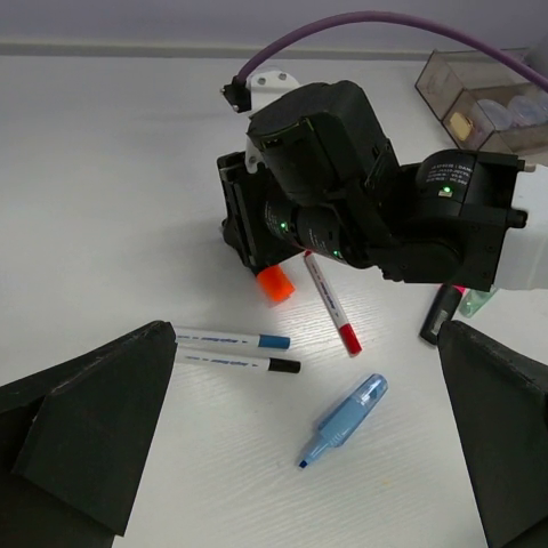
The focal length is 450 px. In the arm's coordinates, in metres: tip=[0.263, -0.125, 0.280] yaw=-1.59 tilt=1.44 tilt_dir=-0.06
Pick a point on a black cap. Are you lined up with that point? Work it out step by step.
Black cap: at (284, 365)
Going straight down, the gripper lands at: (223, 462)
Offset right in the picture: about 0.046 m
Offset up in the picture: about 0.085 m
Picture right, in the arm's axes = (cos(yaw), sin(yaw)) = (cos(-1.59), sin(-1.59)) = (-0.019, -1.000)
Picture up, in the arm's axes = (-sin(yaw), cos(yaw)) = (1.000, -0.019)
Move = offset right * picture right + offset up * picture up = 0.046 * (-0.019, -1.000) + 0.085 * (1.000, -0.019) = (0.084, -0.048) m
New position = tip + move = (0.263, -0.125) + (0.084, -0.048) = (0.347, -0.173) m
Distance to move = sqrt(0.084^2 + (-0.048)^2) = 0.097 m
Lined up (within 0.02 m)? 0.097 >= 0.02, so no
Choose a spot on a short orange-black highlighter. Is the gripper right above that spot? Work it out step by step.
Short orange-black highlighter: at (275, 285)
Going straight down, the gripper lands at: (223, 462)
Offset right in the picture: about 0.032 m
Offset up in the picture: about 0.163 m
Picture right, in the arm's axes = (cos(yaw), sin(yaw)) = (cos(-1.59), sin(-1.59)) = (-0.019, -1.000)
Picture up, in the arm's axes = (-sin(yaw), cos(yaw)) = (1.000, -0.019)
Move = offset right * picture right + offset up * picture up = 0.032 * (-0.019, -1.000) + 0.163 * (1.000, -0.019) = (0.162, -0.035) m
New position = tip + move = (0.263, -0.125) + (0.162, -0.035) = (0.425, -0.160) m
Distance to move = sqrt(0.162^2 + (-0.035)^2) = 0.166 m
Lined up (within 0.02 m)? 0.166 >= 0.02, so no
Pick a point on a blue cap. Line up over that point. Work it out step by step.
Blue cap: at (274, 341)
Going straight down, the gripper lands at: (223, 462)
Offset right in the picture: about 0.036 m
Offset up in the picture: about 0.108 m
Picture right, in the arm's axes = (cos(yaw), sin(yaw)) = (cos(-1.59), sin(-1.59)) = (-0.019, -1.000)
Picture up, in the arm's axes = (-sin(yaw), cos(yaw)) = (1.000, -0.019)
Move = offset right * picture right + offset up * picture up = 0.036 * (-0.019, -1.000) + 0.108 * (1.000, -0.019) = (0.107, -0.038) m
New position = tip + move = (0.263, -0.125) + (0.107, -0.038) = (0.370, -0.163) m
Distance to move = sqrt(0.107^2 + (-0.038)^2) = 0.114 m
Lined up before the move (within 0.02 m)? 0.114 >= 0.02, so no
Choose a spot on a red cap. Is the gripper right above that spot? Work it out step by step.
Red cap: at (349, 339)
Going straight down, the gripper lands at: (223, 462)
Offset right in the picture: about 0.112 m
Offset up in the picture: about 0.119 m
Picture right, in the arm's axes = (cos(yaw), sin(yaw)) = (cos(-1.59), sin(-1.59)) = (-0.019, -1.000)
Picture up, in the arm's axes = (-sin(yaw), cos(yaw)) = (1.000, -0.019)
Move = offset right * picture right + offset up * picture up = 0.112 * (-0.019, -1.000) + 0.119 * (1.000, -0.019) = (0.117, -0.114) m
New position = tip + move = (0.263, -0.125) + (0.117, -0.114) = (0.380, -0.239) m
Distance to move = sqrt(0.117^2 + (-0.114)^2) = 0.163 m
Lined up (within 0.02 m)? 0.163 >= 0.02, so no
